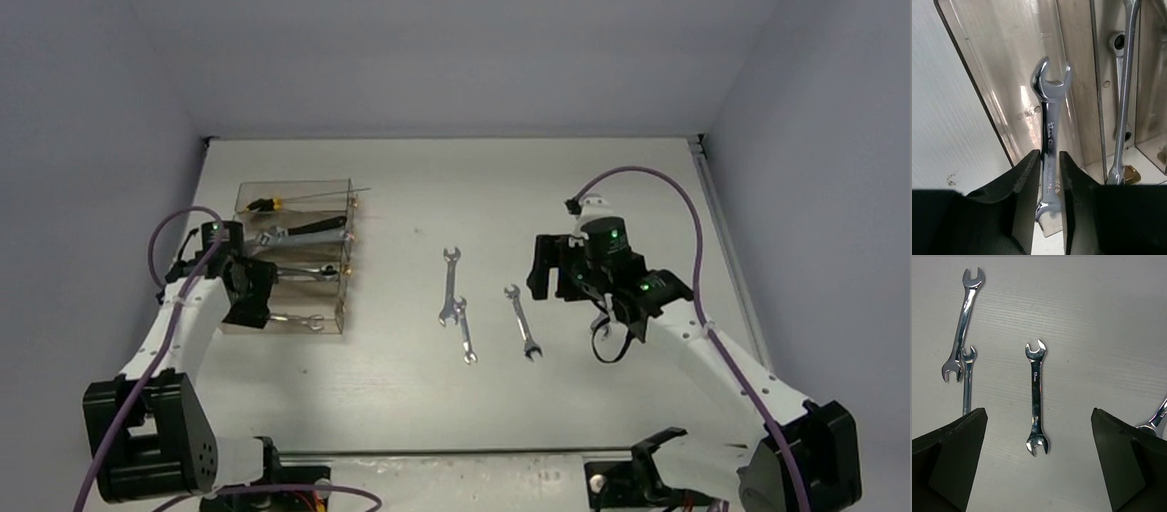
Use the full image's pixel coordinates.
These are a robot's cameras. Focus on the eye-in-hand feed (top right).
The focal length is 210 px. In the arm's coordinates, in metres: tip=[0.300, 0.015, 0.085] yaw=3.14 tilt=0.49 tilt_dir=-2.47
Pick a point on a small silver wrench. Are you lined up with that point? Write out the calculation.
Small silver wrench: pixel (1050, 101)
Going straight down, the gripper lands at: (1047, 149)
Offset right in the image ≈ 0.006 m
Offset up in the image ≈ 0.035 m
Image right, in the arm's axes = (cos(yaw), sin(yaw)) = (cos(3.14), sin(3.14)) = (-1.000, 0.002)
Image up, in the arm's axes = (-sin(yaw), cos(yaw)) = (-0.002, -1.000)
Move = offset right × image right + offset up × image up = 0.006 × (-1.000, 0.002) + 0.035 × (-0.002, -1.000) = (-0.006, -0.035) m
Goal = tip + move = (0.300, 0.015) + (-0.006, -0.035) = (0.294, -0.020) m
Length of the move = √((-0.006)² + (-0.035)²) = 0.036 m
Lined up (within 0.02 m)? 0.036 ≥ 0.02, so no
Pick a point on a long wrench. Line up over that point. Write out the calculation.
Long wrench: pixel (1127, 80)
Going straight down, the gripper lands at: (1047, 149)
Offset right in the image ≈ 0.082 m
Offset up in the image ≈ 0.035 m
Image right, in the arm's axes = (cos(yaw), sin(yaw)) = (cos(3.14), sin(3.14)) = (-1.000, 0.002)
Image up, in the arm's axes = (-sin(yaw), cos(yaw)) = (-0.002, -1.000)
Move = offset right × image right + offset up × image up = 0.082 × (-1.000, 0.002) + 0.035 × (-0.002, -1.000) = (-0.082, -0.035) m
Goal = tip + move = (0.300, 0.015) + (-0.082, -0.035) = (0.218, -0.020) m
Length of the move = √((-0.082)² + (-0.035)²) = 0.089 m
Already lined up (within 0.02 m)? 0.089 ≥ 0.02, so no
